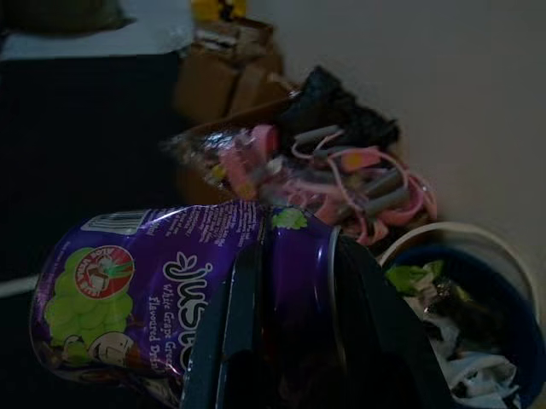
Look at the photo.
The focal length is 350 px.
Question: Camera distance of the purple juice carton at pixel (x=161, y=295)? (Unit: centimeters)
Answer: 10.1

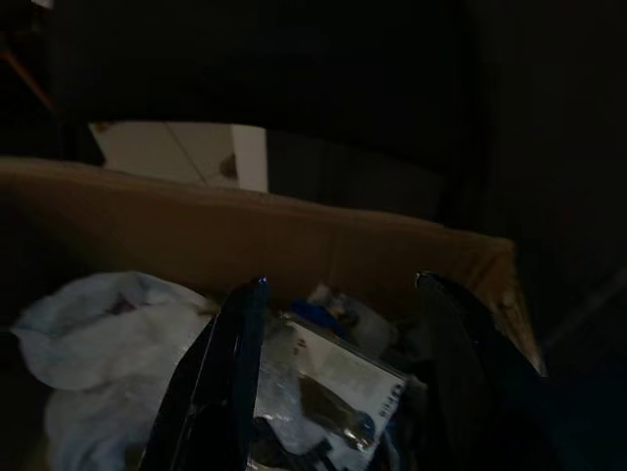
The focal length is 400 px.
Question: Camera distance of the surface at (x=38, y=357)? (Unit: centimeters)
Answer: 33.3

